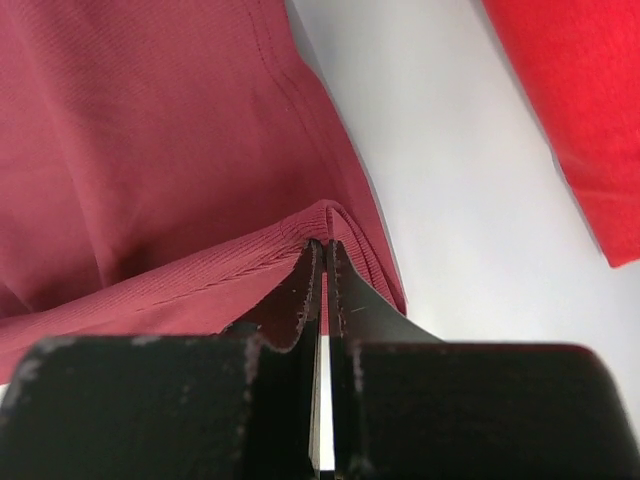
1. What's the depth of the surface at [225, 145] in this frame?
19.8 cm
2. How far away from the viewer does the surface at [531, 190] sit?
18.2 cm
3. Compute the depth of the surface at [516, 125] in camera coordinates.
17.6 cm
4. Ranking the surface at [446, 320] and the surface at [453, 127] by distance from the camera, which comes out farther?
the surface at [446, 320]
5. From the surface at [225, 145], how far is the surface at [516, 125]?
14.0 cm
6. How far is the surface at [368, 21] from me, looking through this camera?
17.2 cm
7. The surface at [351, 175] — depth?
19.5 cm
